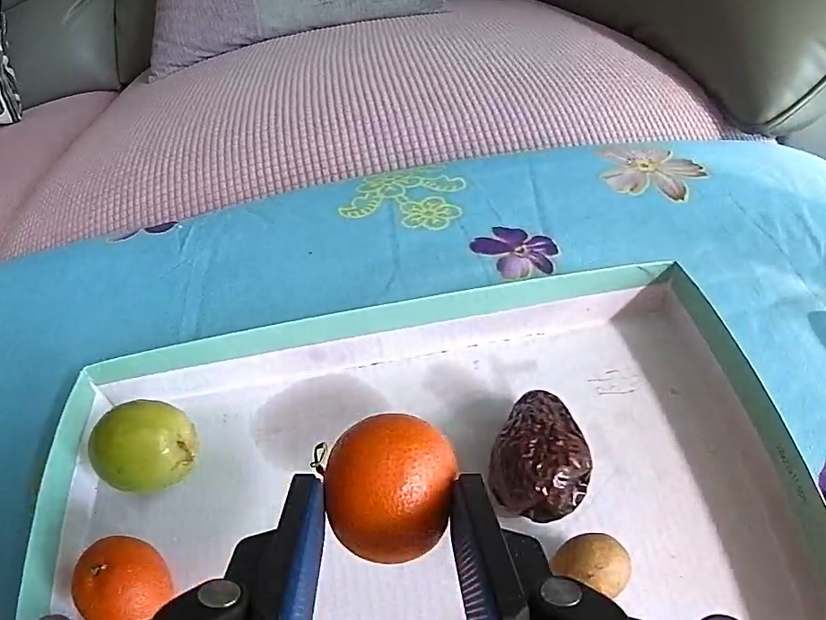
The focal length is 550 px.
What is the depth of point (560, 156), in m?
0.359
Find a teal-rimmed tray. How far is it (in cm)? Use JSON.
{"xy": [349, 329], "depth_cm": 24.4}
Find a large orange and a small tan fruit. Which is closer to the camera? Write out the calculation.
Large orange: at (391, 486), depth: about 11.5 cm
Small tan fruit: at (591, 558), depth: about 15.7 cm
Comparison: 11.5 < 15.7
Answer: large orange
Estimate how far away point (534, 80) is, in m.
0.444
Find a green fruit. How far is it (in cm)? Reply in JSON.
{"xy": [143, 448], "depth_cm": 20.1}
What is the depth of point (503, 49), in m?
0.496
